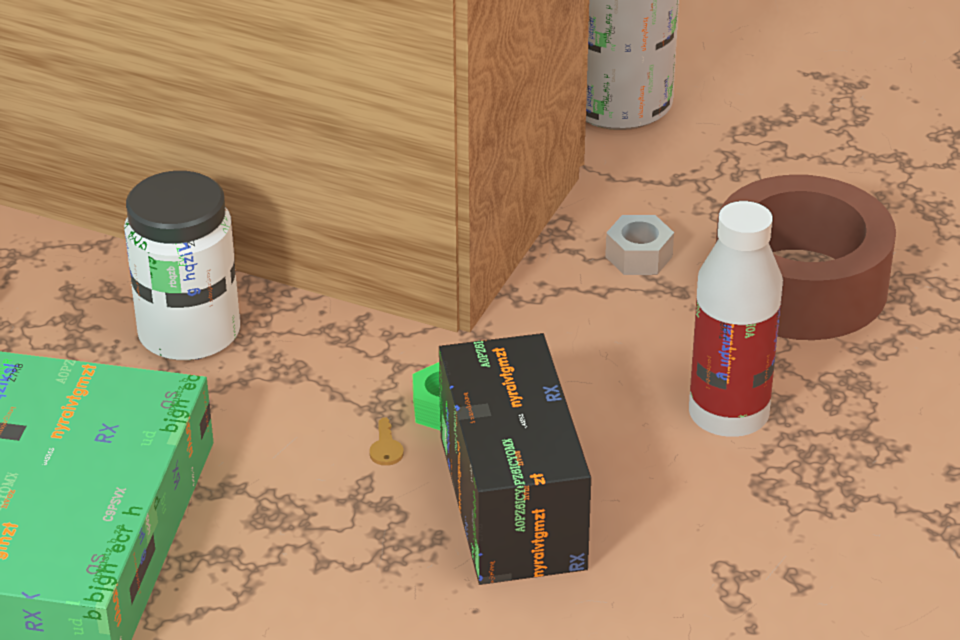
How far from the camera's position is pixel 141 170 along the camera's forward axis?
1.487 meters

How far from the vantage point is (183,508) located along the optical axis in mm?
1323

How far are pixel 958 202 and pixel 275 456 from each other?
0.515m

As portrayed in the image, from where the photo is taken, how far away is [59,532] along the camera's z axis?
1.239 m

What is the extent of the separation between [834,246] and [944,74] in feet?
0.811

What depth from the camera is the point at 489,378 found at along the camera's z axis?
1.307 metres

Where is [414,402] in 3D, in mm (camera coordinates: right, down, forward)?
(-40, 50, 1382)

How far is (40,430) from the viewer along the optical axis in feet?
4.275

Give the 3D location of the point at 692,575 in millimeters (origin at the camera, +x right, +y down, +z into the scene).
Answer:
(119, 144, 1286)

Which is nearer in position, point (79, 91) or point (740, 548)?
point (740, 548)

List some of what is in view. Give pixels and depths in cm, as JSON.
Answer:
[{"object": "bottle", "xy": [736, 325], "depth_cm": 132.3}, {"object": "key", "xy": [386, 446], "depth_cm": 136.6}]

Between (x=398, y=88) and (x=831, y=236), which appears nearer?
(x=398, y=88)

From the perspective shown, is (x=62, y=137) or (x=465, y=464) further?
(x=62, y=137)

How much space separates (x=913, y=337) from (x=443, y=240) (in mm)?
305

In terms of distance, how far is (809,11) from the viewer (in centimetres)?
175.5

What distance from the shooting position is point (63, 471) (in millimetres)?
1276

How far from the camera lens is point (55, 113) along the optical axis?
1.489 metres

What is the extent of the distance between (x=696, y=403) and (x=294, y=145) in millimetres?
295
